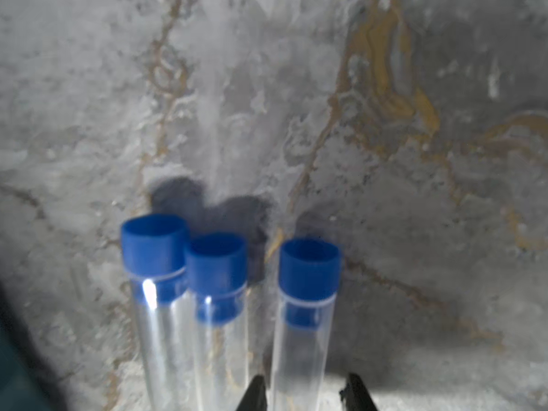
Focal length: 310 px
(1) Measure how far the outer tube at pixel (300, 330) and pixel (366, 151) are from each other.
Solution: 49mm
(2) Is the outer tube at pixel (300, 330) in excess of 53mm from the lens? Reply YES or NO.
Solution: YES
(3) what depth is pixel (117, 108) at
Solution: 83mm
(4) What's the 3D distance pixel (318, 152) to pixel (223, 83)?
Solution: 27mm
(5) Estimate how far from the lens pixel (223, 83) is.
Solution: 77mm
